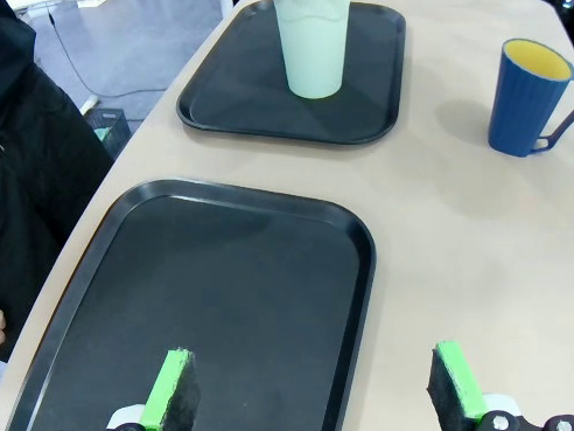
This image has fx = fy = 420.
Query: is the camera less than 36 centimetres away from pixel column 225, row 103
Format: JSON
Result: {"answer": false}
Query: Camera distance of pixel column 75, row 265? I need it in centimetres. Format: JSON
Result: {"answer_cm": 38.7}
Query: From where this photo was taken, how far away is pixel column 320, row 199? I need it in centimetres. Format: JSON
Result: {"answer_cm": 41.1}
